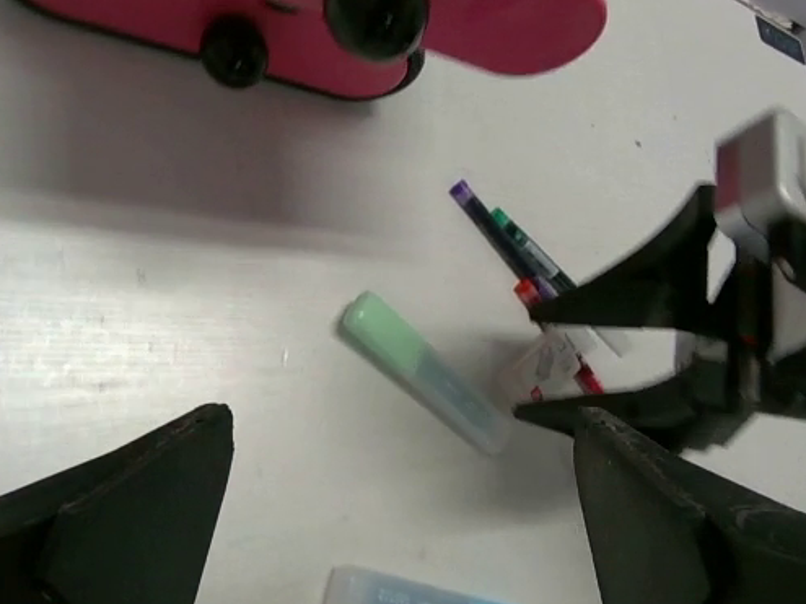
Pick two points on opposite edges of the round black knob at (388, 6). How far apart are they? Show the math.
Actual size ≈ 2.9 cm
Edges: (324, 6), (429, 6)
Size in pixels = 429 − 324 = 105 px
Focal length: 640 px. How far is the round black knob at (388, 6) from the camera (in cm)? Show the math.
Depth = focal length × actual size ÷ size in pixels = 640 × 2.9 ÷ 105 = 17.7 cm
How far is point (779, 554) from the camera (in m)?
0.065
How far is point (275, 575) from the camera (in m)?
0.285
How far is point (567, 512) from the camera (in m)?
0.392
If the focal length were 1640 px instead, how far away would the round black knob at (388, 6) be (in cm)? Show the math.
Depth = focal length × actual size ÷ size in pixels = 1640 × 2.9 ÷ 105 = 45.3 cm
